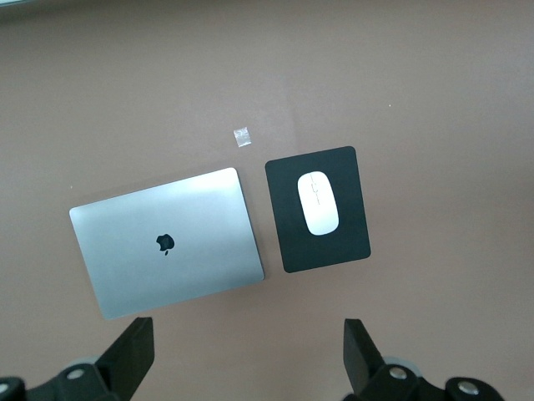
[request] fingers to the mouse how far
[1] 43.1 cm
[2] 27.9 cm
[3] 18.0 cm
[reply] 1
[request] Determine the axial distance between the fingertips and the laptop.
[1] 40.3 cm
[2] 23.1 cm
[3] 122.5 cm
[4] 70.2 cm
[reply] 1
